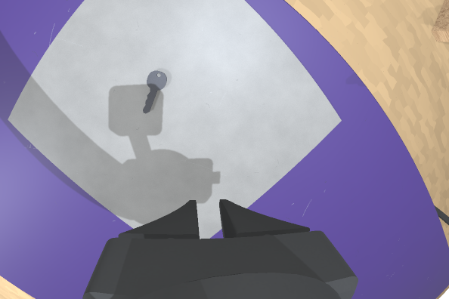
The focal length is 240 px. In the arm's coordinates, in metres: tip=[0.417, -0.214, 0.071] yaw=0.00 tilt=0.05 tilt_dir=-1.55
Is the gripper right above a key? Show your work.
Key: pixel (154, 87)
Spot straight below the gripper: (199, 142)
Offset right in the image ~ -0.043 m
Offset up in the image ~ 0.058 m
Image right, in the arm's axes = (cos(yaw), sin(yaw)) = (cos(0.00), sin(0.00)) = (1.000, 0.000)
Image up, in the arm's axes = (-sin(yaw), cos(yaw)) = (0.000, 1.000)
Move = offset right * image right + offset up * image up = -0.043 * (1.000, 0.000) + 0.058 * (0.000, 1.000) = (-0.043, 0.058) m
Target = tip + move = (0.417, -0.214) + (-0.043, 0.058) = (0.374, -0.156) m
Distance to move = sqrt((-0.043)**2 + 0.058**2) = 0.072 m
Lined up (within 0.02 m)? 0.072 >= 0.02, so no
